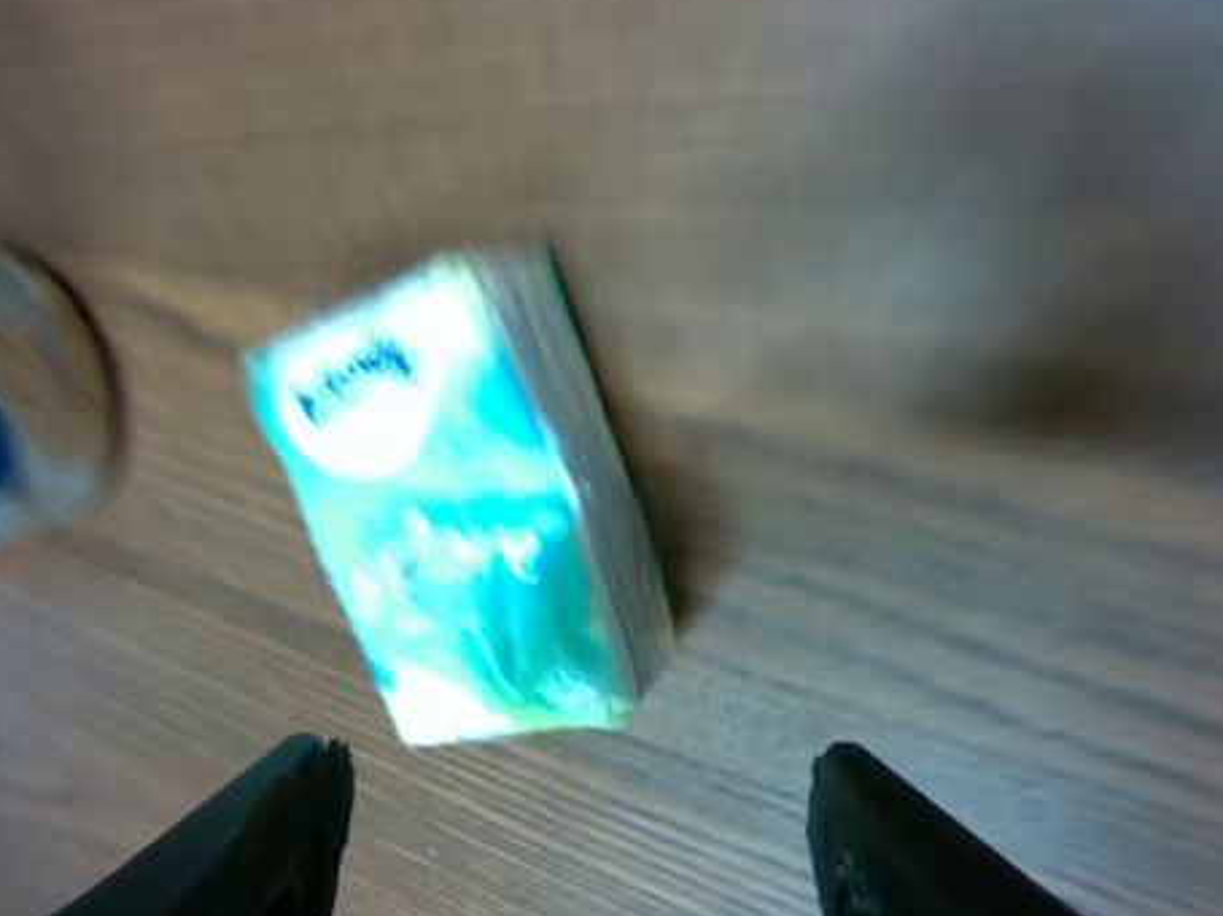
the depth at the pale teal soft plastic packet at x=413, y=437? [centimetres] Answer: 13.1 centimetres
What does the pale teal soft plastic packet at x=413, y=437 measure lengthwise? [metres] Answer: 0.071 metres
